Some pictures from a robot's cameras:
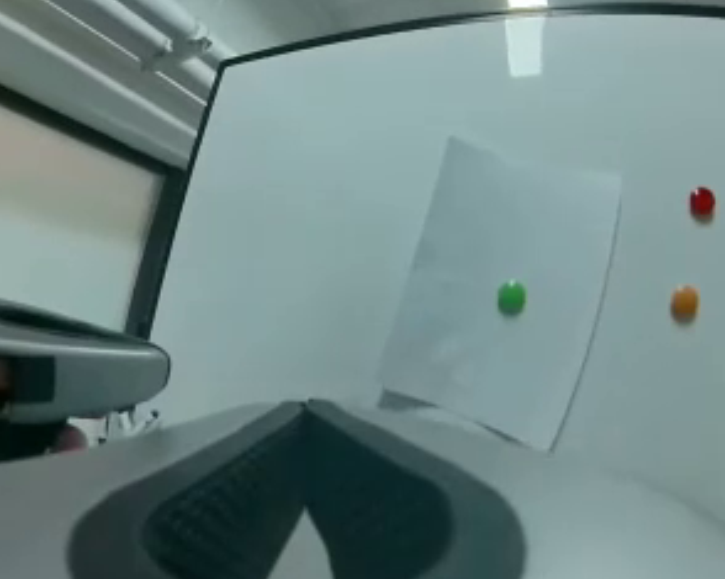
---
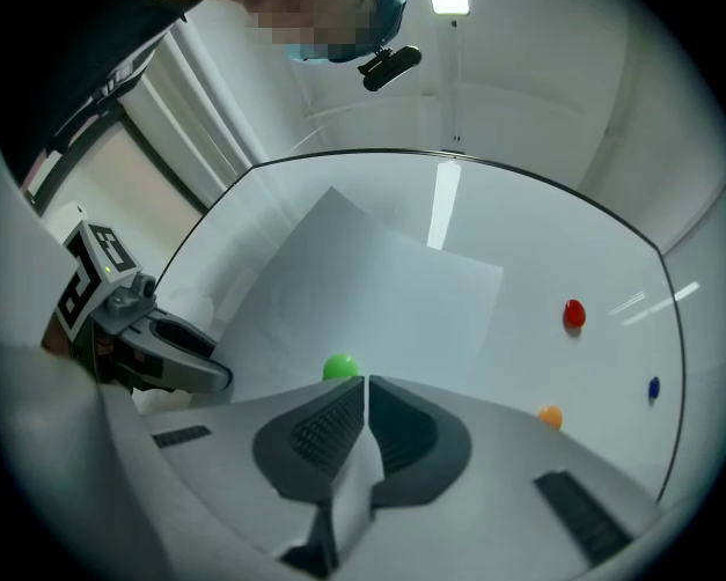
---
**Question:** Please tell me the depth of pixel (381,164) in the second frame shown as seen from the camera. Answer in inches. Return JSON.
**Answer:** {"result_in": 10.7}

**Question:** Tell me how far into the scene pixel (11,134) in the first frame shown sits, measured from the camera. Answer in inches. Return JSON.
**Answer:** {"result_in": 41.1}

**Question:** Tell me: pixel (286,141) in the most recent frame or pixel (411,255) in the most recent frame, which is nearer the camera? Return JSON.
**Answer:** {"result": "pixel (411,255) in the most recent frame"}

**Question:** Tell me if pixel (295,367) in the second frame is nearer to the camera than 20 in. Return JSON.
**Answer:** {"result": true}

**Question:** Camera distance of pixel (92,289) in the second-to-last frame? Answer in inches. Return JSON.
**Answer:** {"result_in": 60.9}

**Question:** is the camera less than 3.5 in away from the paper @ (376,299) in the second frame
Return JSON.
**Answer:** {"result": false}

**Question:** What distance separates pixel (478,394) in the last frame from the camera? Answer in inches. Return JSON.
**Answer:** {"result_in": 4.6}

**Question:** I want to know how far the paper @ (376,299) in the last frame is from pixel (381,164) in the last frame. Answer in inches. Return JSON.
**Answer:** {"result_in": 10.0}

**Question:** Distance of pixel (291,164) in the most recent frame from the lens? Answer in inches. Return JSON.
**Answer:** {"result_in": 13.9}

